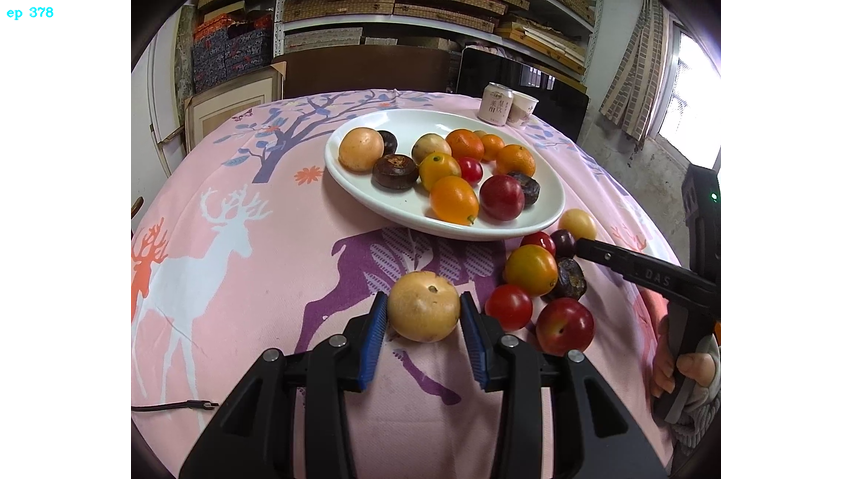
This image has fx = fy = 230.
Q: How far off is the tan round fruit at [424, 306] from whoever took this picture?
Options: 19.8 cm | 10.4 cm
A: 10.4 cm
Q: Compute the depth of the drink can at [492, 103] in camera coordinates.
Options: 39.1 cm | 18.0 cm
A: 39.1 cm
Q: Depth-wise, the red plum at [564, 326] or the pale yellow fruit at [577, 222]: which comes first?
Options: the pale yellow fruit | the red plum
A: the red plum
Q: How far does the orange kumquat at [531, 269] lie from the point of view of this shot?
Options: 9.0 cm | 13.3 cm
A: 13.3 cm
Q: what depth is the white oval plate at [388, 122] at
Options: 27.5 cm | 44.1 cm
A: 27.5 cm
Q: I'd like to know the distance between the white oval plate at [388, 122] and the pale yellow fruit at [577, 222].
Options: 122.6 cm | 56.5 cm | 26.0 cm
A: 26.0 cm
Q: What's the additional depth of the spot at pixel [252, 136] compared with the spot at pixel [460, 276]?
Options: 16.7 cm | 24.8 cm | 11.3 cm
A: 11.3 cm
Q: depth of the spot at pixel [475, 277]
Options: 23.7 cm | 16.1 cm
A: 16.1 cm
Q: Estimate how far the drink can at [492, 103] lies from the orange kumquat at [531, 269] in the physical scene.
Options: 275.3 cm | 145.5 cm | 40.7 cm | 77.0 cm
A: 40.7 cm
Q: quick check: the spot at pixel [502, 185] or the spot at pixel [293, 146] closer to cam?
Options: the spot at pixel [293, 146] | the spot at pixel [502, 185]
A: the spot at pixel [502, 185]
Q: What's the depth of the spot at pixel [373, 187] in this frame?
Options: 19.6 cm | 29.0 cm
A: 19.6 cm
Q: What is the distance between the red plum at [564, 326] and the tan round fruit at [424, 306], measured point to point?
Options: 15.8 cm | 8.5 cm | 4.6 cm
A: 8.5 cm
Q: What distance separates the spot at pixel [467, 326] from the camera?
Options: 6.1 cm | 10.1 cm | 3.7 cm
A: 10.1 cm
